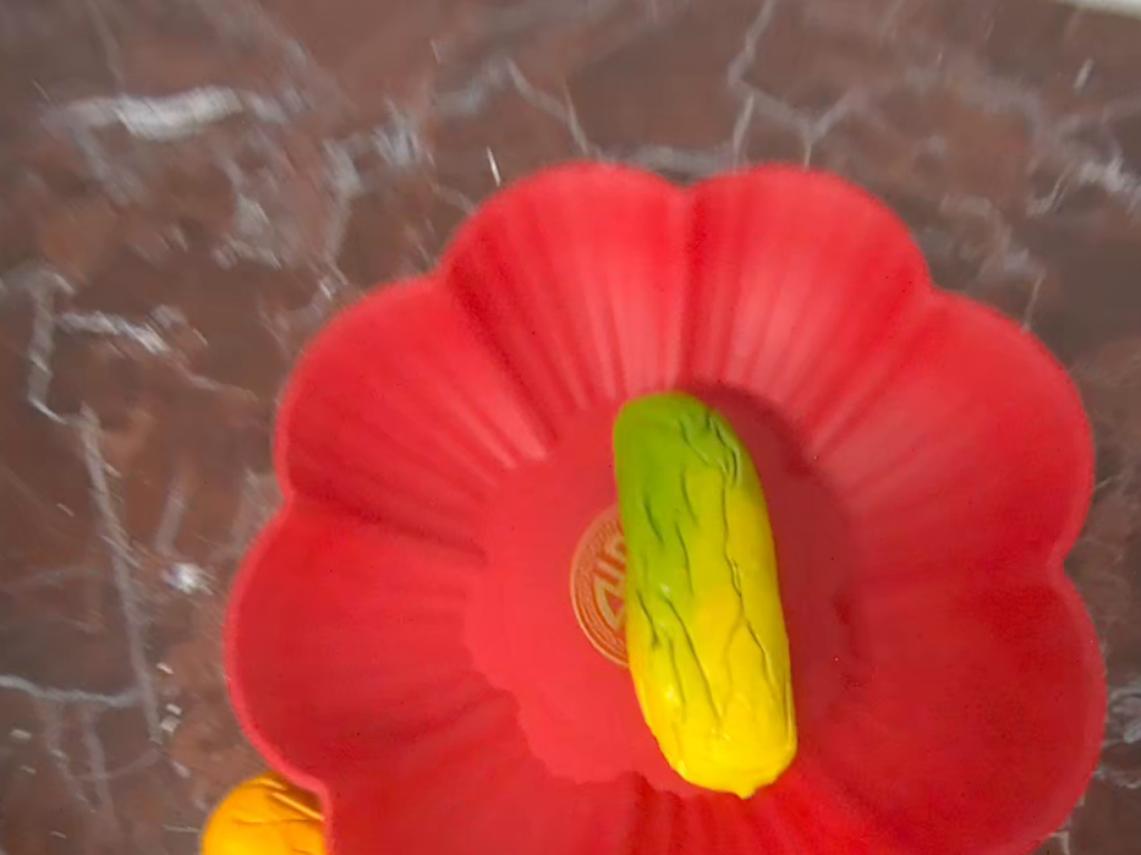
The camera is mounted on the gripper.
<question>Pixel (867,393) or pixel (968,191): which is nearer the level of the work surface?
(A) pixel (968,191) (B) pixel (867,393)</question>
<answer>A</answer>
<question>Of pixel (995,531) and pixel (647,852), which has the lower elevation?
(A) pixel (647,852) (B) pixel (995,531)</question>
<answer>A</answer>
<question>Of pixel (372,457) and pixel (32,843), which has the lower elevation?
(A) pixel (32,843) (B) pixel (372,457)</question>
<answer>A</answer>
